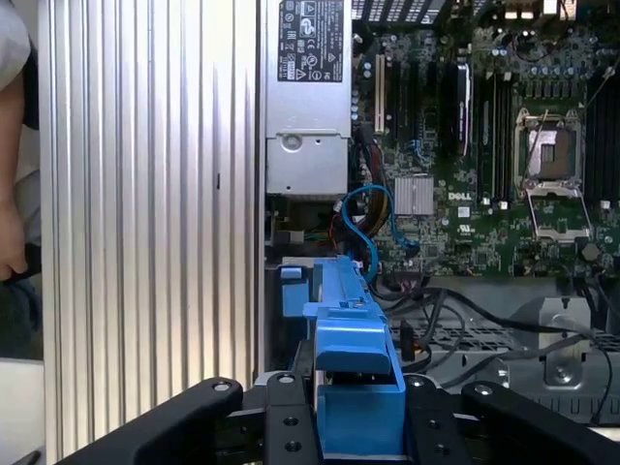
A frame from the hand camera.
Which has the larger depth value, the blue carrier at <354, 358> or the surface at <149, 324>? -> The farther one is the surface at <149, 324>.
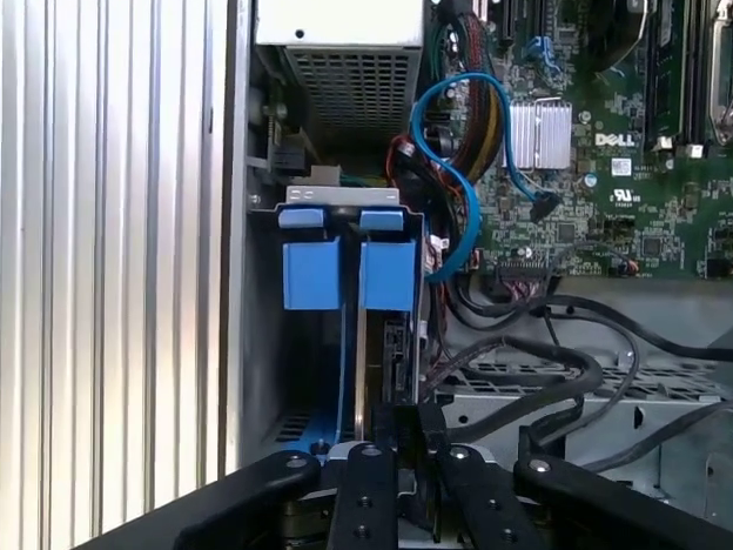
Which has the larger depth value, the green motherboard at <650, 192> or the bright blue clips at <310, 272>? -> The farther one is the green motherboard.
